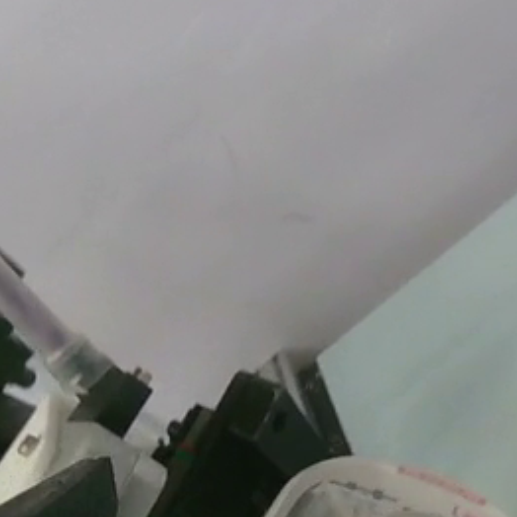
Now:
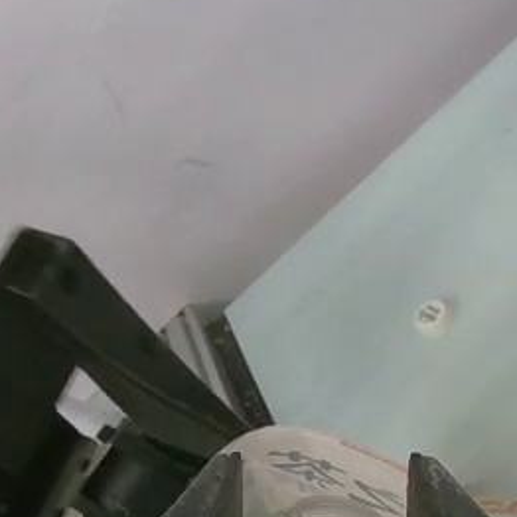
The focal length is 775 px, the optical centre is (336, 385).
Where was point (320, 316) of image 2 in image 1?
[408, 368]
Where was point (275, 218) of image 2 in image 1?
[370, 272]
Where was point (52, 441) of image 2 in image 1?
moved
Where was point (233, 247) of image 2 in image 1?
[329, 298]
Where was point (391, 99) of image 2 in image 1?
[489, 166]
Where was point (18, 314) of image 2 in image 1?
moved
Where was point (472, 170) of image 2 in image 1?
out of view
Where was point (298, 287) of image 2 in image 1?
[389, 339]
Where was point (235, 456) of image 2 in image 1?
moved
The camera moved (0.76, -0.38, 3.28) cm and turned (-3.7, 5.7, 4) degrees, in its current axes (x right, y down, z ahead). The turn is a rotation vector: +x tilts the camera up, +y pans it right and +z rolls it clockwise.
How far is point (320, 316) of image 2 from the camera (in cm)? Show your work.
Same point in image 1: (408, 368)
Lens distortion: small
Without the rotation = (408, 368) rotated by (3.7, -5.7, -4) degrees = (328, 316)
Shift in x = 328 - 320 = 8 px, too small to triangulate
Estimated depth ≈ 73.1 cm
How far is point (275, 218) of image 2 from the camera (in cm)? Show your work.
Same point in image 1: (370, 272)
Lens distortion: small
Without the rotation = (370, 272) rotated by (3.7, -5.7, -4) degrees = (283, 221)
Shift in x = 283 - 275 = 8 px, too small to triangulate
Estimated depth ≈ 86.1 cm
